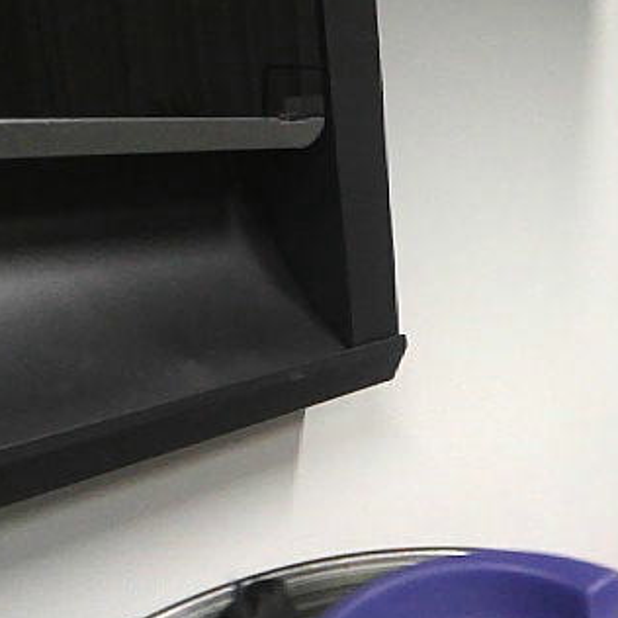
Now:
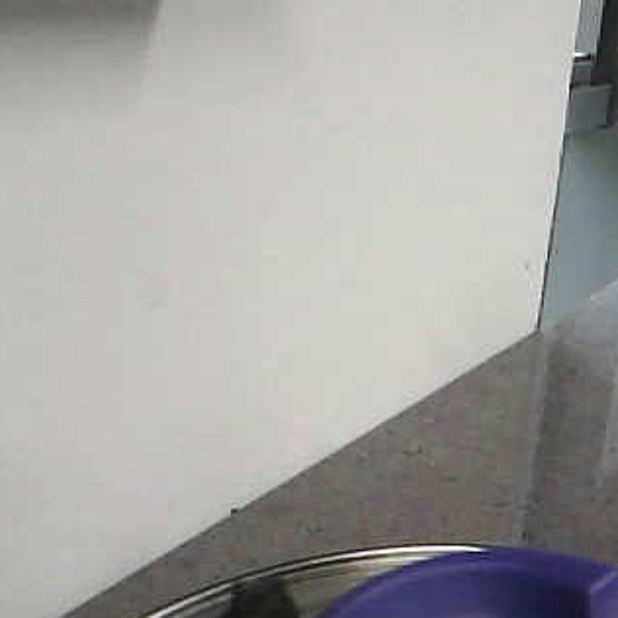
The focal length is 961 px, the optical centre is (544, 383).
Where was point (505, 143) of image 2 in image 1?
[597, 448]
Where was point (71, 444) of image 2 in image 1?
out of view
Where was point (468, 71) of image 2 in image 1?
[551, 406]
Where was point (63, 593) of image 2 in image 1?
out of view
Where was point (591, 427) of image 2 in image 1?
out of view
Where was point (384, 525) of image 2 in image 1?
out of view
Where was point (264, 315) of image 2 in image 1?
out of view
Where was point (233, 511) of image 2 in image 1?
out of view
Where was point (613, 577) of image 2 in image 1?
on the gripper
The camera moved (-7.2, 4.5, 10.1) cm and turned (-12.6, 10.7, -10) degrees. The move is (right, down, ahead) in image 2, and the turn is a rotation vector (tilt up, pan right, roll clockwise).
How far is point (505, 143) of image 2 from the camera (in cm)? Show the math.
In image 1: (597, 448)
Lens distortion: small
With the camera's turn undone = (597, 448) rotated by (12.6, -10.7, 10) degrees = (423, 228)
Disparity in y = 228 − 143 = 85 px
Pixels from centre = 228 − 383 = -155 px
Depth = (focal length × move down − pixels from centre × move ahead) / disparity = (961 × 4.5 − (-155) × 10.1) / 85 = (4324.5 − (-1565.5)) / 85 = 5890 / 85 = 69.3 cm
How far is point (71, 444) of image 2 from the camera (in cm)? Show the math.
In image 1: out of view, so can't triangulate
Depth ≈ 42.1 cm
